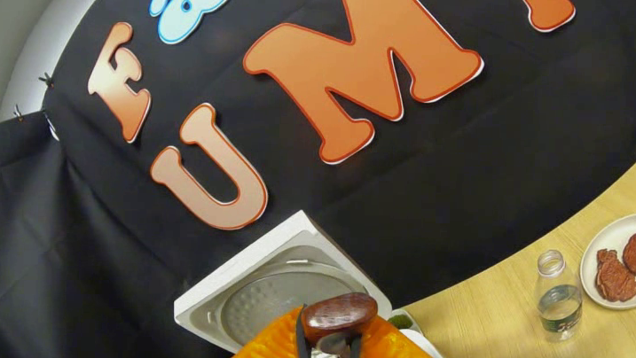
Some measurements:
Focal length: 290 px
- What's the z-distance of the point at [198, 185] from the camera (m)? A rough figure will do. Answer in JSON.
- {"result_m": 0.64}
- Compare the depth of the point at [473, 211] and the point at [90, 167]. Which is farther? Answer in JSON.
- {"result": "point at [90, 167]"}
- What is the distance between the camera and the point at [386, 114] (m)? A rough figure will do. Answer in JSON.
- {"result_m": 0.47}
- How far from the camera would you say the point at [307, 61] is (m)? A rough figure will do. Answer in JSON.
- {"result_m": 0.46}
